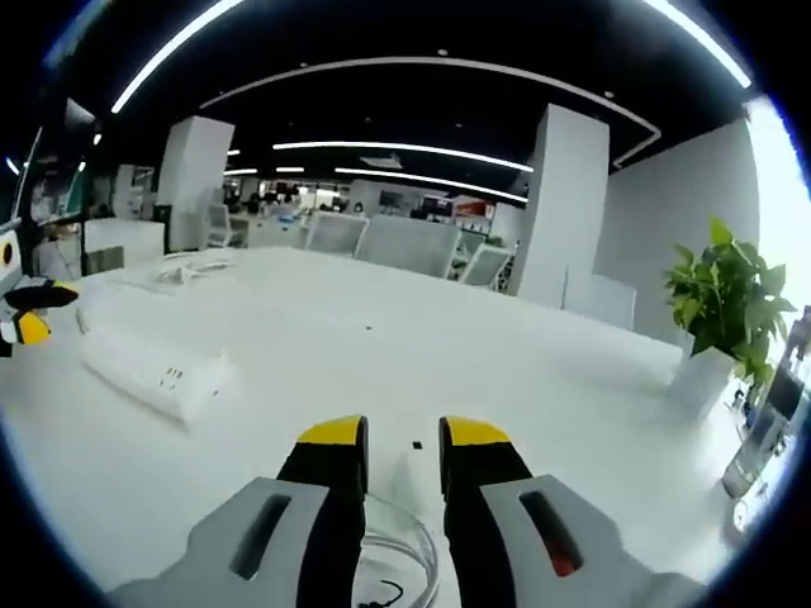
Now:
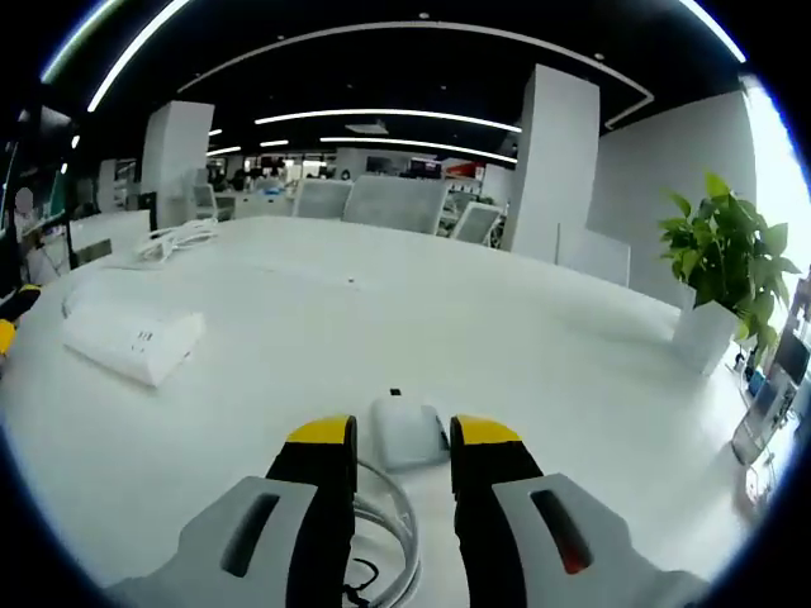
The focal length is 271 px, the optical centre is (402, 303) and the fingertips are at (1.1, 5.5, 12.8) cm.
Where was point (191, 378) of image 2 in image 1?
[217, 417]
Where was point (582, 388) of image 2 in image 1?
[583, 431]
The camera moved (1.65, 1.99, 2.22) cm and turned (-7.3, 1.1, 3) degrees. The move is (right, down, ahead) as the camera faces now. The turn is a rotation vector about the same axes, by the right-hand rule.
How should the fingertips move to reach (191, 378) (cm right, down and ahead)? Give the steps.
Match in image 1: (217, 417)
Lens distortion: too large to triangulate
Depth by eye ≈ 16.1 cm
Right of the camera ≈ -16.8 cm
Down from the camera ≈ 5.9 cm
From the fingertips = (right, down, depth) - fingertips = (-16.8, 5.9, 16.1) - (1.1, 5.5, 12.8) = (-17.9, 0.4, 3.3) cm
Would closing now pinch that exact spot? no
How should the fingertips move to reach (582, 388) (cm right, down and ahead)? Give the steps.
Match in image 1: (583, 431)
Lens distortion: too large to triangulate
Depth by eye ≈ 22.9 cm
Right of the camera ≈ 19.0 cm
Down from the camera ≈ 8.9 cm
From the fingertips = (right, down, depth) - fingertips = (19.0, 8.9, 22.9) - (1.1, 5.5, 12.8) = (17.9, 3.4, 10.1) cm
Would closing now pinch that exact spot? no
